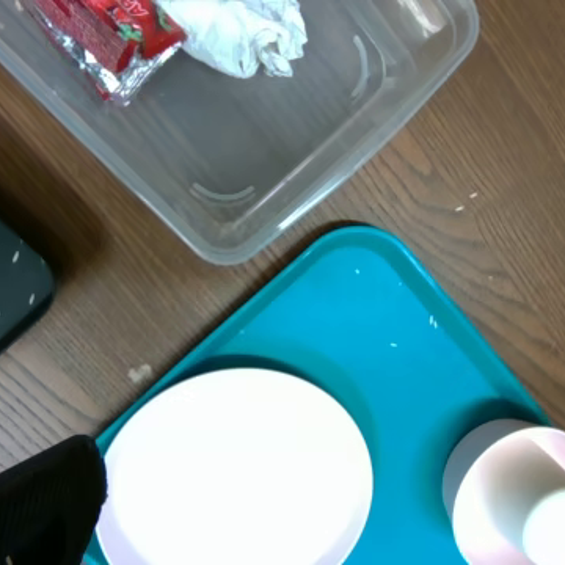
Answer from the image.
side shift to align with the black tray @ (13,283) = left 8.1 inches
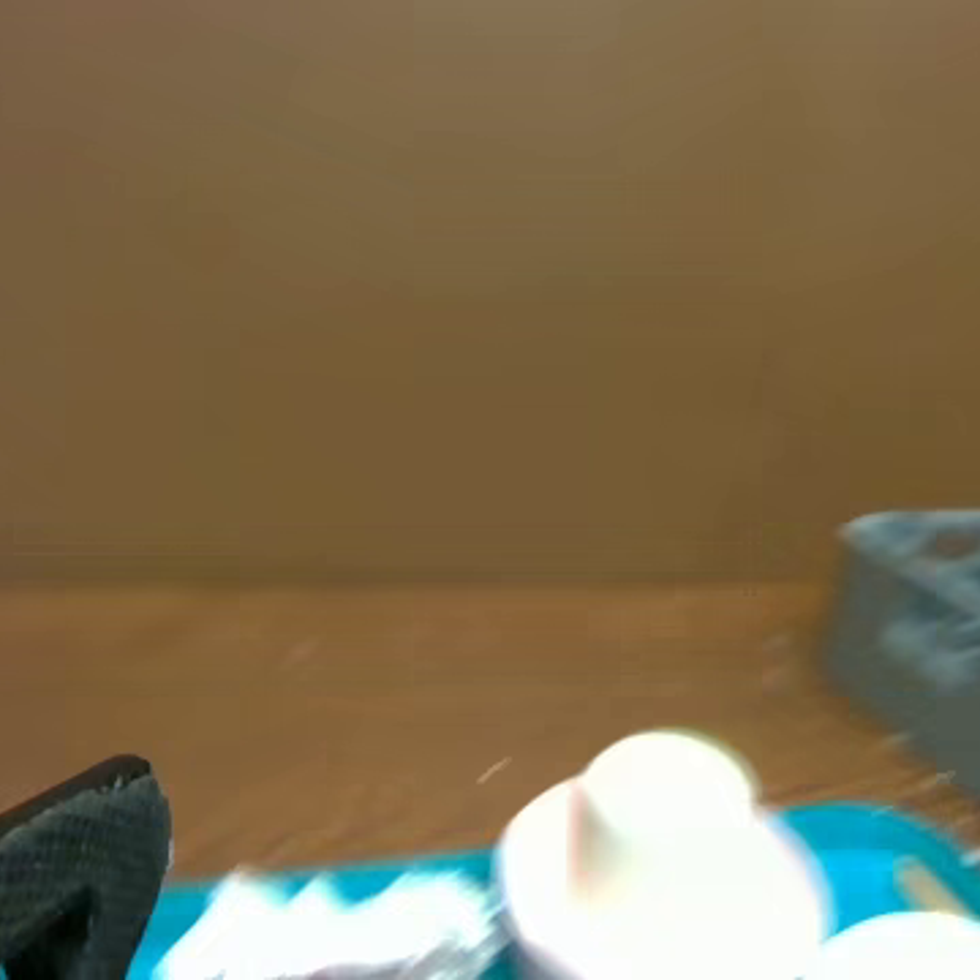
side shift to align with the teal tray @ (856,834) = right 5.1 inches
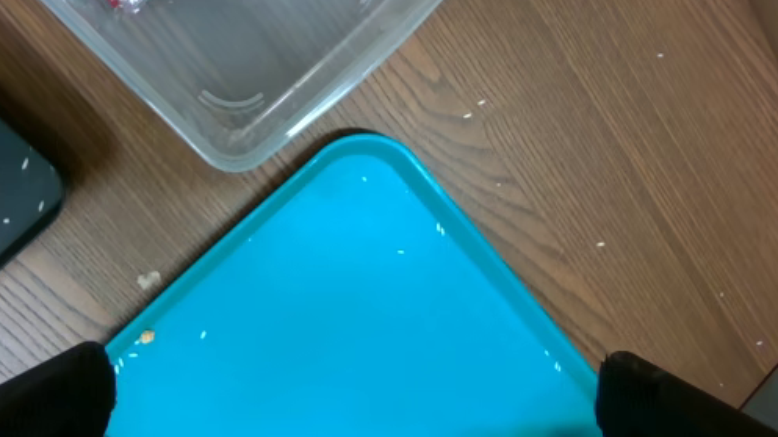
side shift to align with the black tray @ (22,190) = left 7.8 inches
